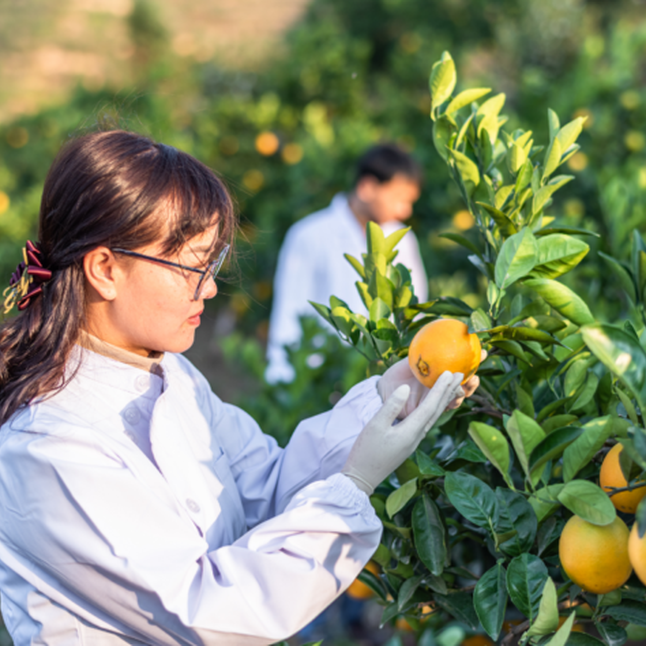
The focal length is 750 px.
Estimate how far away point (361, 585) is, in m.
1.59
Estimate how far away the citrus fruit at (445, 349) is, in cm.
93.7
